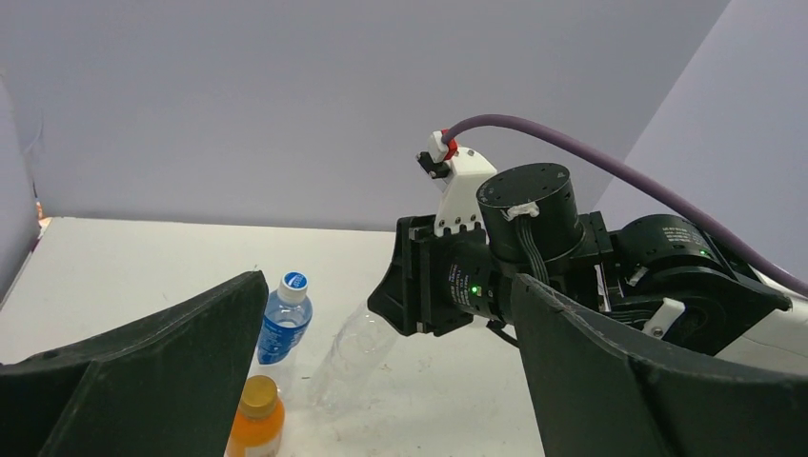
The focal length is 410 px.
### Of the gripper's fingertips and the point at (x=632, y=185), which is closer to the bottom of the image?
The gripper's fingertips.

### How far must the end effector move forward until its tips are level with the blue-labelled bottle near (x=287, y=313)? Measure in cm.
~13.7 centimeters.

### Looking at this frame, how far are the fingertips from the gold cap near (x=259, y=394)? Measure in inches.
~14.0 inches.

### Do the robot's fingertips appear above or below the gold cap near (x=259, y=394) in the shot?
Above.

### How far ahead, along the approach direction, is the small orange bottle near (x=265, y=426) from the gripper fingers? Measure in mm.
~36 millimeters.

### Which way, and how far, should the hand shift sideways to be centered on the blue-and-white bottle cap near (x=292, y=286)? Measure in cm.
Left 11.4 centimeters.

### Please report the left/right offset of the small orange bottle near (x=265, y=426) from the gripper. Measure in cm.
Left 14.3 centimeters.

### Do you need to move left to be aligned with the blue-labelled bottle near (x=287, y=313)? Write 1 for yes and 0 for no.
1

